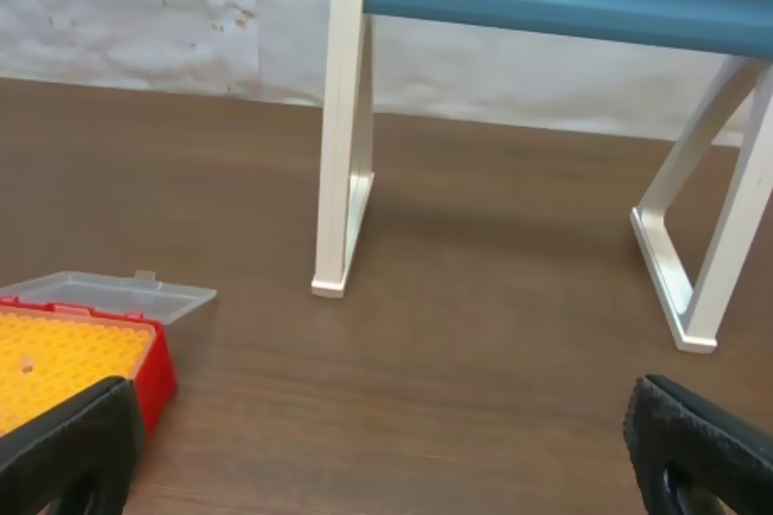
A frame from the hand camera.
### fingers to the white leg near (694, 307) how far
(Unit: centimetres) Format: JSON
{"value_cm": 39.1}

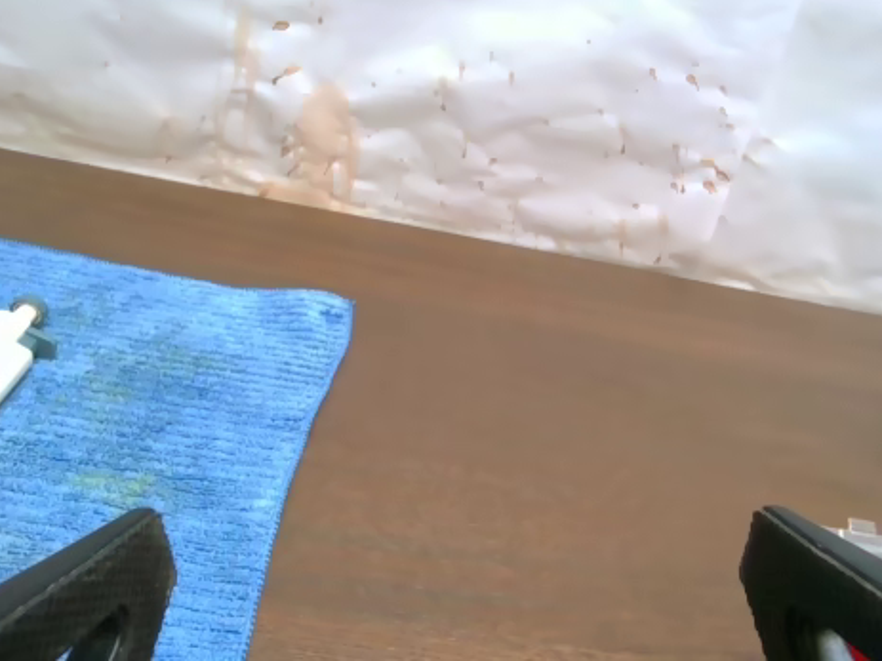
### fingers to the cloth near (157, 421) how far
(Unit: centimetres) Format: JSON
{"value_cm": 27.6}

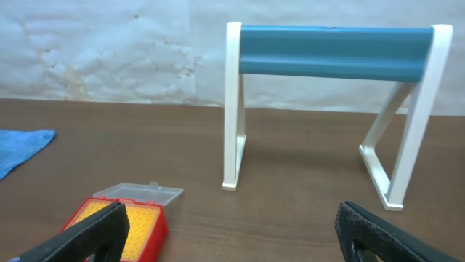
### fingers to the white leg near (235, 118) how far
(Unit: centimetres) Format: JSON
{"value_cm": 30.2}

